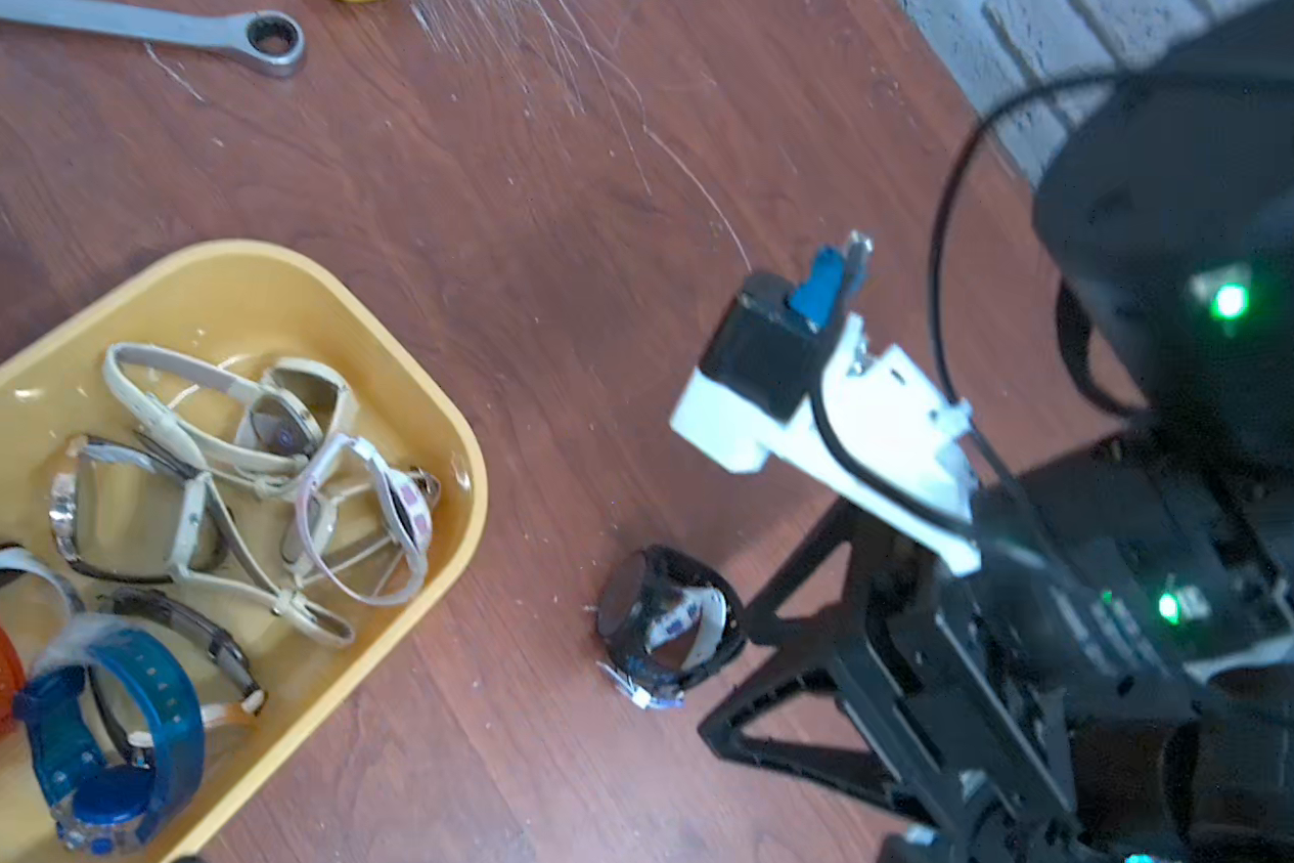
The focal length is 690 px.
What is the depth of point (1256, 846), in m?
0.270
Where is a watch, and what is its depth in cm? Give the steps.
Pixel: (112, 802)
Edges: (76, 619), (151, 838)
Apparent size = √((151 - 76)² + (838 - 619)²) = 231 px
Physical size ≈ 7.9 cm
Depth = focal length · physical size / apparent size = 690 · 7.9 / 231 = 23.6 cm
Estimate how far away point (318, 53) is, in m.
0.385
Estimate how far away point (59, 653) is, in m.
0.246
